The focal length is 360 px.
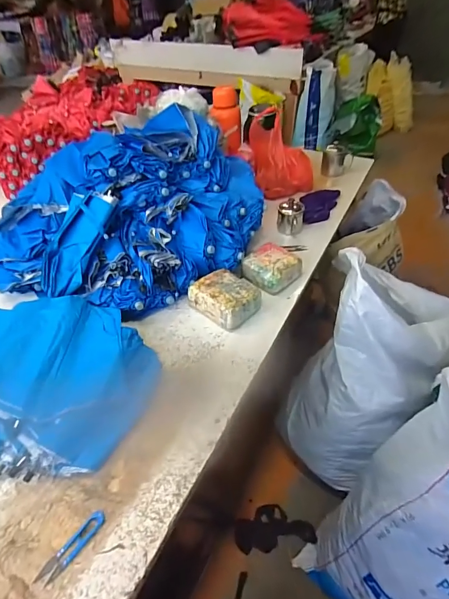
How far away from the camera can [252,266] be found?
94.4 centimetres

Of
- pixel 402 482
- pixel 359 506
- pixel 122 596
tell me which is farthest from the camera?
pixel 359 506

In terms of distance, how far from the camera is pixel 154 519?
0.572 meters

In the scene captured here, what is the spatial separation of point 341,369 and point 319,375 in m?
0.154

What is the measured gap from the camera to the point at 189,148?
1040mm

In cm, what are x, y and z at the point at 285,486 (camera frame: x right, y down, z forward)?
(22.1, 67.7, 129.4)

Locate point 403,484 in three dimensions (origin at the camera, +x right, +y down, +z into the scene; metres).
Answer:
(0.411, 0.426, 0.824)

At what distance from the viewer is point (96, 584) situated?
1.691ft

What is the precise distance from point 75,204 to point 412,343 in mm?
978

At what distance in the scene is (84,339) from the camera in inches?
30.32

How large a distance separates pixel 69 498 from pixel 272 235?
0.877 meters

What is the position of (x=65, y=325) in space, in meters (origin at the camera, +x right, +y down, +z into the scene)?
(-0.347, 0.056, 0.783)

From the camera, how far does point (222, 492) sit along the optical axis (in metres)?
1.216

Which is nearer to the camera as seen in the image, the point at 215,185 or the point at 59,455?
the point at 59,455

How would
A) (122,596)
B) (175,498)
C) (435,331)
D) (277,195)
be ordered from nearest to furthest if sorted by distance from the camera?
(122,596) → (175,498) → (435,331) → (277,195)

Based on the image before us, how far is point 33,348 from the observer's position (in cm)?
73.4

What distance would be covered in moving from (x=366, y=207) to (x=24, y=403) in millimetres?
1596

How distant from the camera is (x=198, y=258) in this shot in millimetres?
906

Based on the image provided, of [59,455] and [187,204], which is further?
[187,204]

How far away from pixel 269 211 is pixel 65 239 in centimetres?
60.2

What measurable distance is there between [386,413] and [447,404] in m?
0.293

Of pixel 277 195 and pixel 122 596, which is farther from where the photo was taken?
pixel 277 195

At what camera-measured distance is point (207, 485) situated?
46.98 inches
